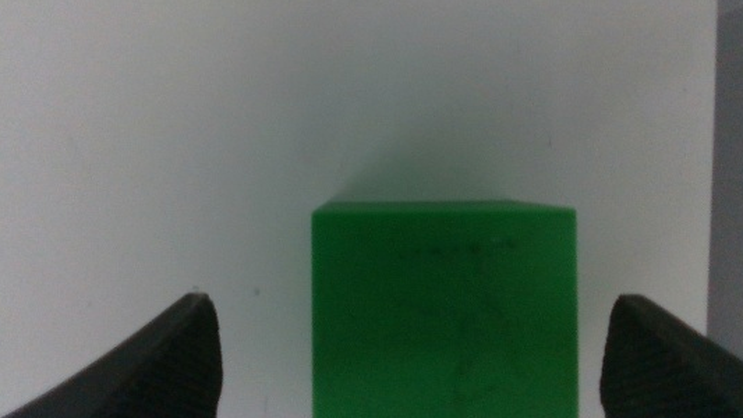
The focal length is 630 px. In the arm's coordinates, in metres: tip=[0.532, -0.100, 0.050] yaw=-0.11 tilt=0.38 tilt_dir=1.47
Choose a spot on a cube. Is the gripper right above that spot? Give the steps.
Cube: pixel (443, 311)
Where the gripper would land: (413, 345)
Offset right in the image: about 0.005 m
Offset up in the image: about 0.007 m
Image right, in the arm's axes = (cos(yaw), sin(yaw)) = (cos(-0.11), sin(-0.11)) = (0.994, -0.110)
Image up, in the arm's axes = (-sin(yaw), cos(yaw)) = (0.110, 0.994)
Move = offset right * image right + offset up * image up = 0.005 * (0.994, -0.110) + 0.007 * (0.110, 0.994) = (0.006, 0.006) m
New position = tip + move = (0.532, -0.100) + (0.006, 0.006) = (0.538, -0.094) m
Distance to move = sqrt(0.006^2 + 0.006^2) = 0.008 m
Lined up (within 0.02 m)? 0.008 < 0.02, so yes
